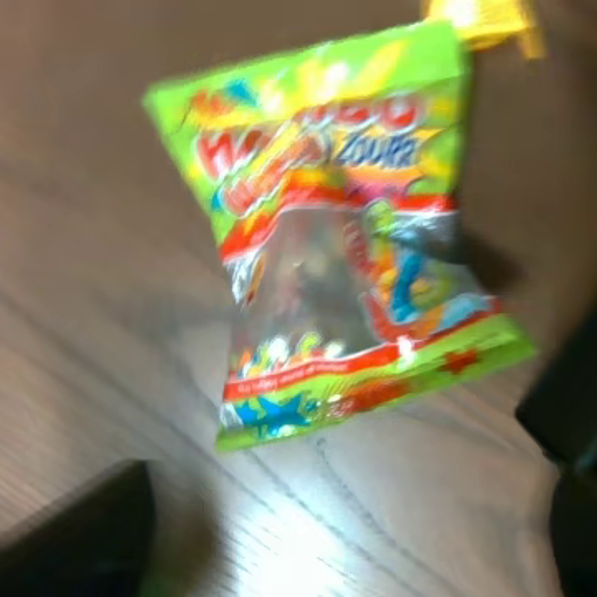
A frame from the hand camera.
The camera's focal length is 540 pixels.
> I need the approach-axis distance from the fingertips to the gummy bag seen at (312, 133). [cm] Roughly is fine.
about 18 centimeters
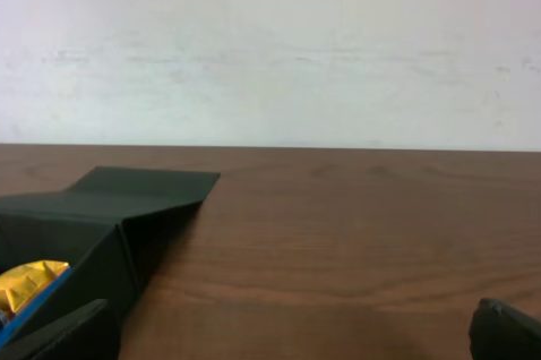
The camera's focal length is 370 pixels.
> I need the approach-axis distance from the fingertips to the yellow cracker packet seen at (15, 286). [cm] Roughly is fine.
about 15 centimeters
